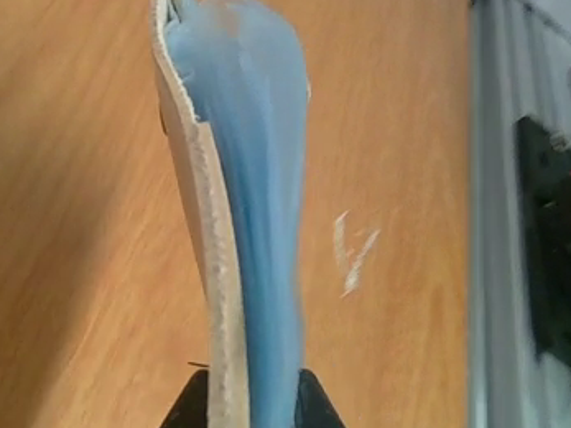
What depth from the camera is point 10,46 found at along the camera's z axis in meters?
0.25

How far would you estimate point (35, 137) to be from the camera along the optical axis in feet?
0.78

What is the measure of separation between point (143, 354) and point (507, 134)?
0.34 m

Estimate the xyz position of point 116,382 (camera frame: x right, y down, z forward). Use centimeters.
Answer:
(-5.6, 5.5, 21.1)

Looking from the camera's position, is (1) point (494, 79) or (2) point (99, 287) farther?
(1) point (494, 79)

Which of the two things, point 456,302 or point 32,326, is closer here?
point 32,326

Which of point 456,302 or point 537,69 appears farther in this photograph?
point 537,69

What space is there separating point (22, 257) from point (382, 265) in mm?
175

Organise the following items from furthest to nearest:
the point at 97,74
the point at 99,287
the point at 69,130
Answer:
the point at 97,74, the point at 69,130, the point at 99,287

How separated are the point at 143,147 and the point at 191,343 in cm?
8.4

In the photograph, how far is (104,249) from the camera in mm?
232

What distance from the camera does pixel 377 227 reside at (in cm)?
33.3

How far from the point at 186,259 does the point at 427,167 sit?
0.626 ft

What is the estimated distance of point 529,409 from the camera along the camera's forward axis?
1.088 feet

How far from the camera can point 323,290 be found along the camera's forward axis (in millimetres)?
289

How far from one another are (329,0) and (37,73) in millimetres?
231

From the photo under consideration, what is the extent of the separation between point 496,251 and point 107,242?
24.2cm

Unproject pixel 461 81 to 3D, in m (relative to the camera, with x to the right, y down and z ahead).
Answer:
(0.130, -0.098, 0.479)

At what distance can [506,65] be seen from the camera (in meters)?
0.54

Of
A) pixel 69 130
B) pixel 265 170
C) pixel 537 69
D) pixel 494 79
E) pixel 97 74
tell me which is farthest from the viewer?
pixel 537 69

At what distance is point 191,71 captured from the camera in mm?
100

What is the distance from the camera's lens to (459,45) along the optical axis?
510 mm

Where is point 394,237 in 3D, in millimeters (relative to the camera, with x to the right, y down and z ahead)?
(56, 12, 338)
